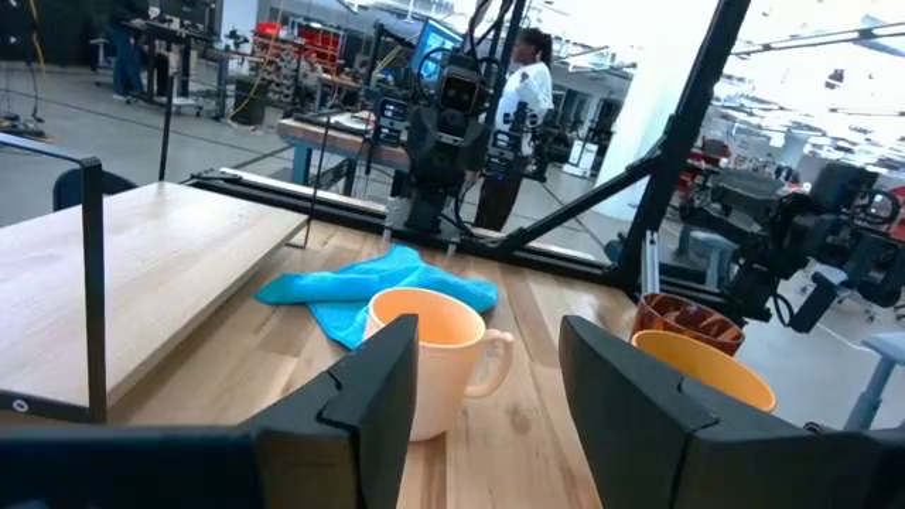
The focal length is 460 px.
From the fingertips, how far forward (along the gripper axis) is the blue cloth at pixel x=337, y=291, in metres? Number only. 0.363
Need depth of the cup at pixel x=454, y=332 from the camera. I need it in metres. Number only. 0.370
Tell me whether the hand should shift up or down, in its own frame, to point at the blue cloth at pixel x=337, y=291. down
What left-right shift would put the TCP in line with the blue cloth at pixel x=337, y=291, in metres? left: 0.141
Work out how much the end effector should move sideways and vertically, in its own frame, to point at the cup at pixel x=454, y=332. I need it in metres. left: 0.012, down: 0.127
